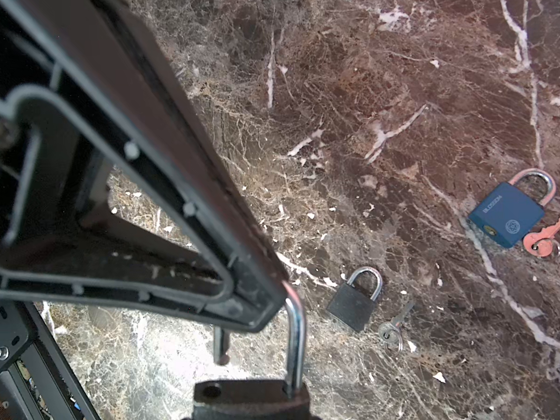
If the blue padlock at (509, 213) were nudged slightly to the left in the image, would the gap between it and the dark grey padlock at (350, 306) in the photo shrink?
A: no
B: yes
B
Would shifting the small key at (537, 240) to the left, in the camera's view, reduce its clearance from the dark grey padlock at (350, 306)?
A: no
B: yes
B
